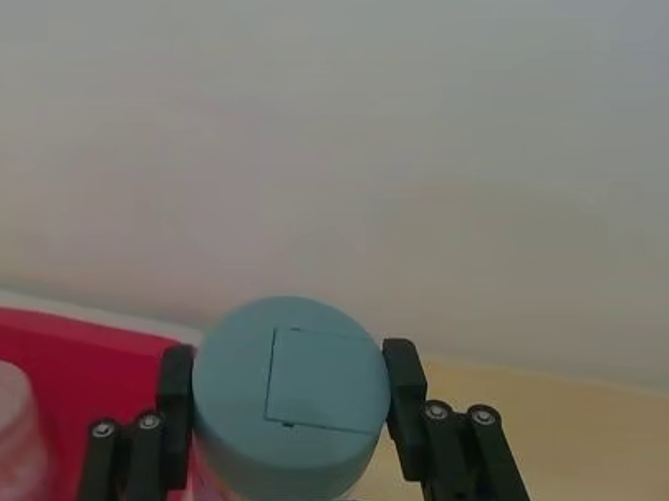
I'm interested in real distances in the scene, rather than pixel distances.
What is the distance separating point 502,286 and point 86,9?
0.931ft

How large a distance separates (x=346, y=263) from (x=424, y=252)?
0.048m

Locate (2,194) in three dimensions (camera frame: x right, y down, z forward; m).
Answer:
(-0.226, -0.038, 0.420)

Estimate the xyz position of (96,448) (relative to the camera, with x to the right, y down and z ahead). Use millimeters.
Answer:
(-53, 44, 140)

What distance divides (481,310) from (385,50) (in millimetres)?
176

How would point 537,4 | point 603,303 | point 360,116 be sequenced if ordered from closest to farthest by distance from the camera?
point 537,4 < point 360,116 < point 603,303

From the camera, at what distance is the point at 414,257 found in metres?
0.398

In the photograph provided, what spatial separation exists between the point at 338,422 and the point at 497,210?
0.242 m

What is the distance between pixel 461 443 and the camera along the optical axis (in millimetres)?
153

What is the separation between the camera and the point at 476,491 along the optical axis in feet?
0.463

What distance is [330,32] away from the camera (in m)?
0.321

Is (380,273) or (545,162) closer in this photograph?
(545,162)

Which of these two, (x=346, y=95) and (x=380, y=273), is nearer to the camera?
(x=346, y=95)

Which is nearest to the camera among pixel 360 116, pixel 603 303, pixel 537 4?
pixel 537 4

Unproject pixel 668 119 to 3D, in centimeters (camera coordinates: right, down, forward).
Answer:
(15.7, -6.2, 32.6)

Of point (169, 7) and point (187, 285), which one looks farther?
point (187, 285)

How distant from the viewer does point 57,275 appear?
45.8 cm

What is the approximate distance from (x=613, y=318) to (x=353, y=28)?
0.231 metres

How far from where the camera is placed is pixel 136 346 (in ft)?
1.105

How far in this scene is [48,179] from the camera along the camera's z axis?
0.406 metres

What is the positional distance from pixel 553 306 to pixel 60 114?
0.317 metres

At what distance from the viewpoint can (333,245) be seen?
0.402m

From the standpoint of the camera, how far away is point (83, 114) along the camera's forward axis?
1.215 ft
